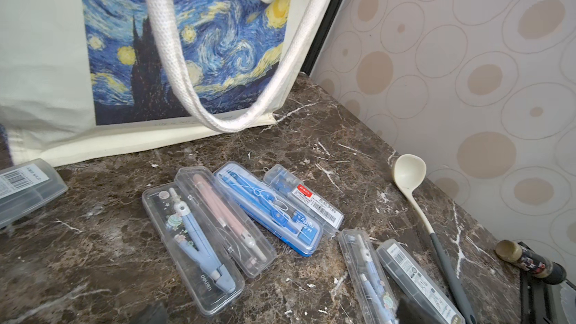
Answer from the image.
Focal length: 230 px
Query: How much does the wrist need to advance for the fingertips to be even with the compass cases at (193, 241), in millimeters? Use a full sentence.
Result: Counting only the direction the gripper points, the compass cases at (193, 241) is ahead of the jaw tips by 122 mm.
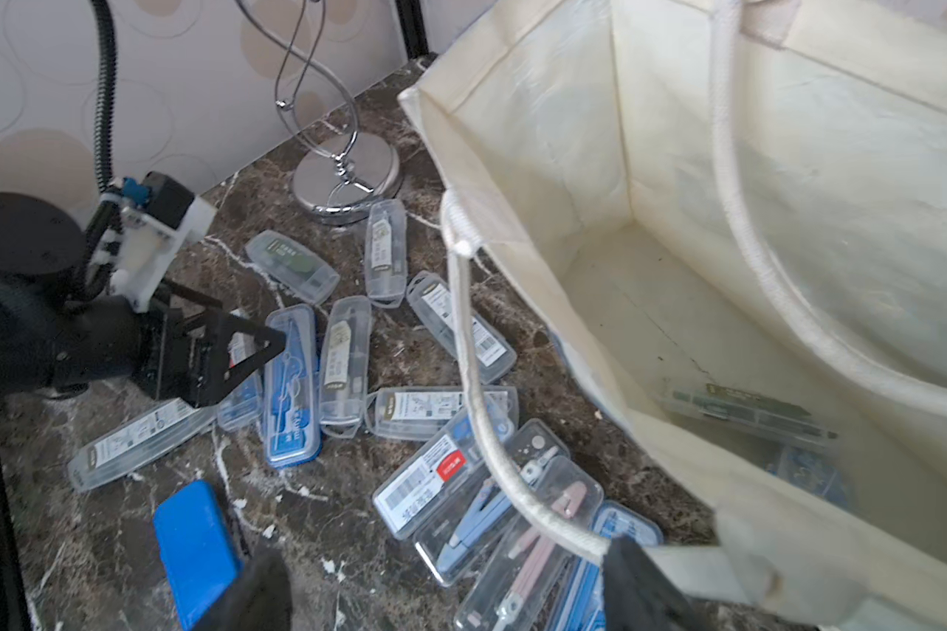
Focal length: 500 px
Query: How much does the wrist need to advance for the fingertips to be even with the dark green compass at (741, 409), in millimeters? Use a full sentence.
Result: Counting only the direction the gripper points, the dark green compass at (741, 409) is ahead of the jaw tips by 244 mm.
